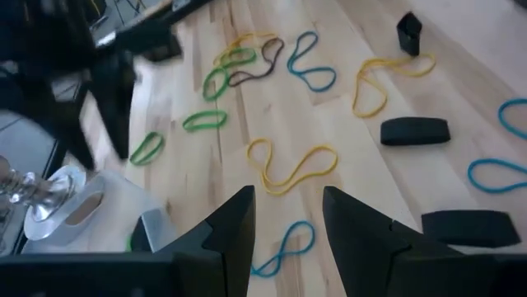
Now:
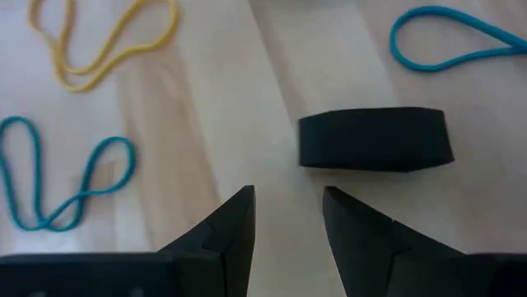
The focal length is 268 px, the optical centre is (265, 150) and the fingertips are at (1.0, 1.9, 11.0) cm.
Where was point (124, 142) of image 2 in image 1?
[308, 224]
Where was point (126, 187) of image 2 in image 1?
[309, 251]
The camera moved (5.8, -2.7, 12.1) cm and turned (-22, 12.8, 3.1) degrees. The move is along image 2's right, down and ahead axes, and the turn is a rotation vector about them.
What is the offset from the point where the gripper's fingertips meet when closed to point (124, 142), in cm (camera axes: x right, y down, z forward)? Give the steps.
Same point in image 1: (308, 224)
Lens distortion: small
Without the rotation = (308, 224) rotated by (22, -12.8, -3.1) degrees = (248, 118)
Disparity in x = 248 − 124 = 124 px
Pixels from centre = 248 − 265 = -17 px
Depth = (focal length × move right − pixels from centre × move ahead) ÷ disparity = (268 × 5.8 − (-17) × 12.1) ÷ 124 = (1554.4 − (-205.7)) ÷ 124 = 1760.1 ÷ 124 = 14.2 cm
Right of the camera = (x − centre x) × depth ÷ focal length = (124 − 265) × 14.2 ÷ 268 = -7.5 cm
Down from the camera = (y − centre y) × depth ÷ focal length = (142 − 150) × 14.2 ÷ 268 = -0.4 cm
Offset = (right, down, depth) − fingertips = (-7.5, -0.4, 14.2) − (1.0, 1.9, 11.0) = (-8.5, -2.3, 3.2) cm
Would closing now pinch that exact spot? no
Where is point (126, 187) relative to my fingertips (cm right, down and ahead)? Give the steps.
Same point in image 1: (309, 251)
Lens distortion: small
Without the rotation = (309, 251) rotated by (22, -12.8, -3.1) degrees = (249, 142)
Disparity in x = 249 − 126 = 123 px
Pixels from centre = 249 − 265 = -16 px
Depth = (focal length × move right − pixels from centre × move ahead) ÷ disparity = (268 × 5.8 − (-16) × 12.1) ÷ 123 = (1554.4 − (-193.6)) ÷ 123 = 1748 ÷ 123 = 14.2 cm
Right of the camera = (x − centre x) × depth ÷ focal length = (126 − 265) × 14.2 ÷ 268 = -7.4 cm
Down from the camera = (y − centre y) × depth ÷ focal length = (187 − 150) × 14.2 ÷ 268 = 2.0 cm
Offset = (right, down, depth) − fingertips = (-7.4, 2.0, 14.2) − (1.0, 1.9, 11.0) = (-8.4, 0.1, 3.2) cm
Would closing now pinch that exact spot? no
